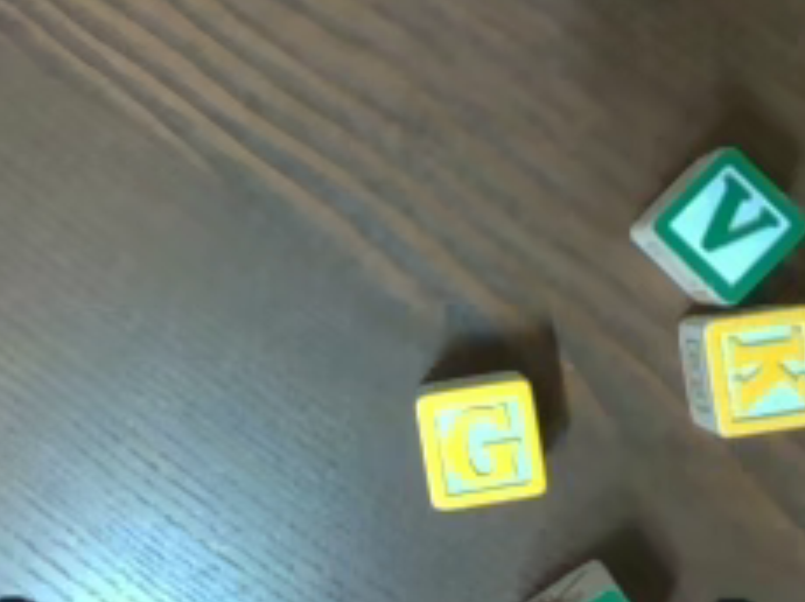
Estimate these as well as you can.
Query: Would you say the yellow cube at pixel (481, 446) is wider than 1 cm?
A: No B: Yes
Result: B
